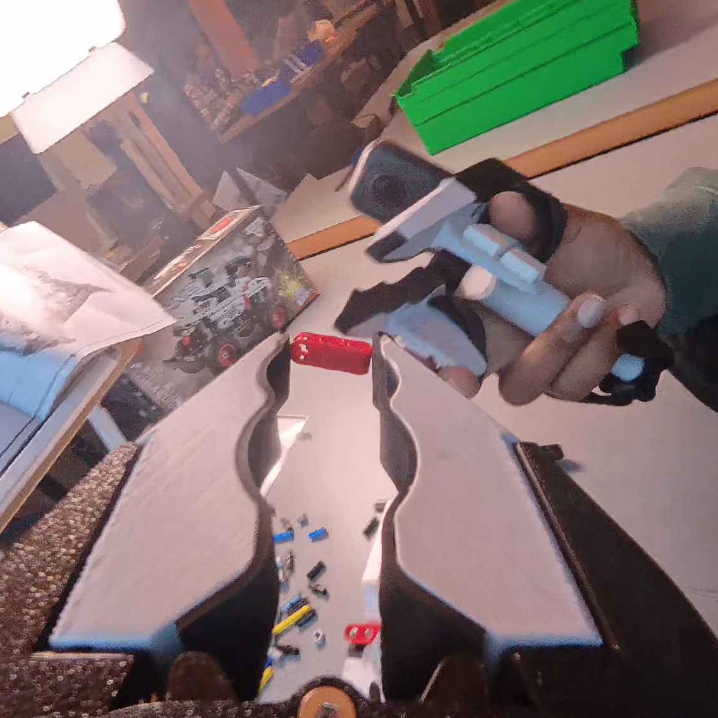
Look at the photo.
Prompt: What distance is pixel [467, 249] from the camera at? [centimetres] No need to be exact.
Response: approximately 21 centimetres

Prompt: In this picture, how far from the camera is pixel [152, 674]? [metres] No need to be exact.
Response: approximately 0.06 metres

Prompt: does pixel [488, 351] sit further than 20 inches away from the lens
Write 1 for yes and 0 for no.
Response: 0

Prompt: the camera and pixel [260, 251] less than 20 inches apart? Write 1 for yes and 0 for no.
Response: 0

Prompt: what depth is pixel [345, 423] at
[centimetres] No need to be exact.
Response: approximately 47 centimetres

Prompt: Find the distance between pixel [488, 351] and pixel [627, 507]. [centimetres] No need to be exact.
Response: approximately 12 centimetres

